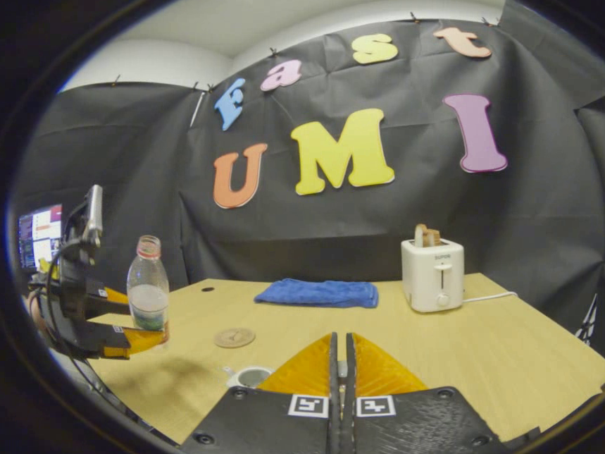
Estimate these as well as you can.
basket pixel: not visible
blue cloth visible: yes
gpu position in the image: gpu not found
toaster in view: yes
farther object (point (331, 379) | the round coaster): round coaster
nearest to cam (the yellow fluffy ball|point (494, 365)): yellow fluffy ball not visible
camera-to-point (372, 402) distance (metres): 0.06
